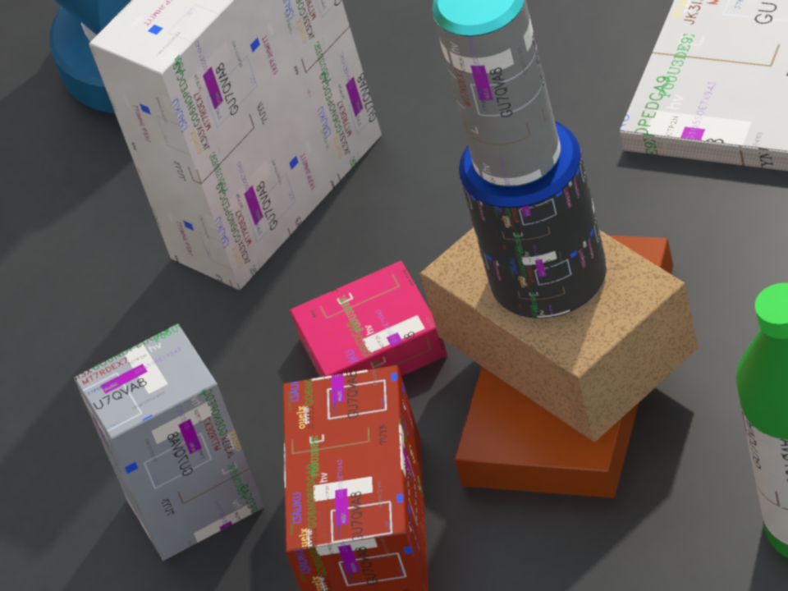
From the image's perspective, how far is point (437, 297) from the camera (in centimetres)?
202.8

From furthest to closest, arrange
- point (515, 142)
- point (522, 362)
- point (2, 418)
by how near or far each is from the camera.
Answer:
point (2, 418), point (522, 362), point (515, 142)

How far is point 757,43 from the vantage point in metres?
2.20

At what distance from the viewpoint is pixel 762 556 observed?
194.0 centimetres

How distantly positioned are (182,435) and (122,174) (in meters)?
0.35

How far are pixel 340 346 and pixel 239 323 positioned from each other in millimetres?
101

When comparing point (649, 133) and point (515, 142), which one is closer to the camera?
point (515, 142)

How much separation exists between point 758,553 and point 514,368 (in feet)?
0.64

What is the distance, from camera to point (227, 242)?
7.027ft

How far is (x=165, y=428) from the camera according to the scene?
1956 millimetres

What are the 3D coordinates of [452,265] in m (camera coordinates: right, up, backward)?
(0.037, 0.019, -2.023)

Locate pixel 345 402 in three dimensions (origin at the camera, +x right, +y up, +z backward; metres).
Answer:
(-0.030, -0.066, -1.990)

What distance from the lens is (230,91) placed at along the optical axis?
208.4cm

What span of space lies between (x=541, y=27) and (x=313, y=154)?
209 millimetres

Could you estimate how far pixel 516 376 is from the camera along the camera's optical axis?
79.28 inches

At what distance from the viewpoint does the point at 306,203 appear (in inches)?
86.58

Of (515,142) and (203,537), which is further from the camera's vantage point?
(203,537)
